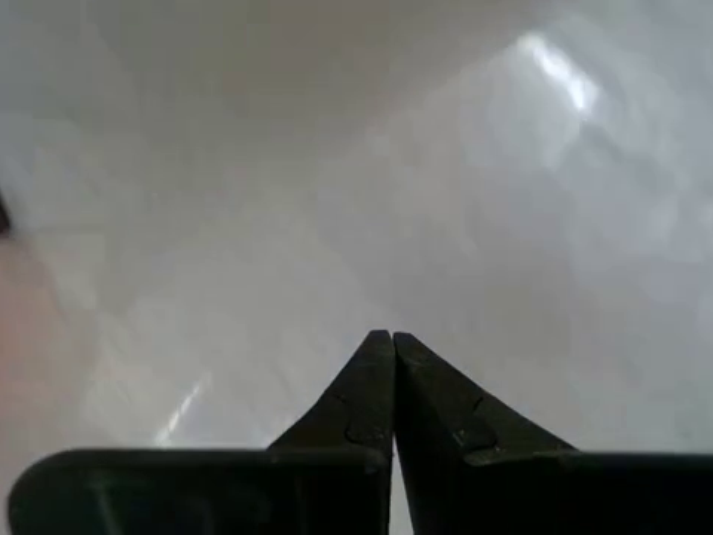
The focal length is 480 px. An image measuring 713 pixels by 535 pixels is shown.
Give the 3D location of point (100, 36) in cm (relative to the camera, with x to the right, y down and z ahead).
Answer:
(-9.8, -8.9, 18.1)

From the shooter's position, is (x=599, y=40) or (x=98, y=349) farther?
(x=98, y=349)

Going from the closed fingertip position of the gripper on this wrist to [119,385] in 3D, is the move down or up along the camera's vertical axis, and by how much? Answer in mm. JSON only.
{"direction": "down", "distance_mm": 31}

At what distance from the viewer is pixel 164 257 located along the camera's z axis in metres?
0.184

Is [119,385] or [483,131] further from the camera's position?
[119,385]

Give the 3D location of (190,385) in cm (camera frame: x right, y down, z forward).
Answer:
(-6.5, 4.7, 18.7)

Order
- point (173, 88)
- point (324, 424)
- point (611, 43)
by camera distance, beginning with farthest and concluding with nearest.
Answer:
point (173, 88), point (611, 43), point (324, 424)

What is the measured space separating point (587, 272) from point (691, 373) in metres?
0.040

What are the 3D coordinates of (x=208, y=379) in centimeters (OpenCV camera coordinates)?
(-5.7, 4.3, 18.4)

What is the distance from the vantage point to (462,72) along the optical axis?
0.475 feet

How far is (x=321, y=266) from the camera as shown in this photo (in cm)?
16.6

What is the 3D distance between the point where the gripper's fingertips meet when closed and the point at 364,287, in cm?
5.4

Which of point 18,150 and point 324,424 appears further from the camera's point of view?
point 18,150

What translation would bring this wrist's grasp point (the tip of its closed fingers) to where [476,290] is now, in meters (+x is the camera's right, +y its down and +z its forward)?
(0.029, -0.012, 0.042)

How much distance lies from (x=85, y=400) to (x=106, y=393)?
0.042ft

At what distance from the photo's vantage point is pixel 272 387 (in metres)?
0.177

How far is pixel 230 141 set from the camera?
0.170 metres

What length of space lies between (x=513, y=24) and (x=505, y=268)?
0.235 feet

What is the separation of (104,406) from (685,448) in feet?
0.698

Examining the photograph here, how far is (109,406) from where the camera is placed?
0.659 ft

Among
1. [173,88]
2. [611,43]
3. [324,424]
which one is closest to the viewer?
[324,424]

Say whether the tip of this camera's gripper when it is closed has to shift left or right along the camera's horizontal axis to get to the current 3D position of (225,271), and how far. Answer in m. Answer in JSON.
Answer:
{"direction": "left", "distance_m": 0.058}

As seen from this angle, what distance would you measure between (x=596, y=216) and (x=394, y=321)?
0.069 metres

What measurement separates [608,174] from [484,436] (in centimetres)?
10.6

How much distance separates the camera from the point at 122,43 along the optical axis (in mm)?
178

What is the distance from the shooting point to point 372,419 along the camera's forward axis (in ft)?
0.214

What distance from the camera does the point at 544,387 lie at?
0.488 feet
